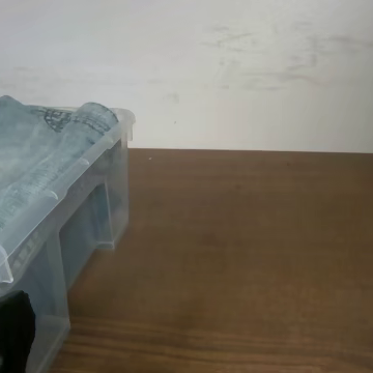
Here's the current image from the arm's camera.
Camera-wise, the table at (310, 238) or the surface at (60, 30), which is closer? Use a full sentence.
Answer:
When the table at (310, 238) and the surface at (60, 30) are compared by distance to the camera, the closer is the table at (310, 238).
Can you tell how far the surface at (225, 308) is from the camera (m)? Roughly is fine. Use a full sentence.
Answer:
Relative to the camera, the surface at (225, 308) sits at a depth of 0.31 meters.
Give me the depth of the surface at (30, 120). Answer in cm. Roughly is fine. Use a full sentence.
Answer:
In this image, the depth of the surface at (30, 120) is roughly 35 centimeters.
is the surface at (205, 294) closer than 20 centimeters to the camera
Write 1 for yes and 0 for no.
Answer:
0
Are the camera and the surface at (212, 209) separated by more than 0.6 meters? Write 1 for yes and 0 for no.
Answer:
0
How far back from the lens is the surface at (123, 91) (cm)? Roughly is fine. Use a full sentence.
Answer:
The distance between the lens and the surface at (123, 91) is 59 centimeters.
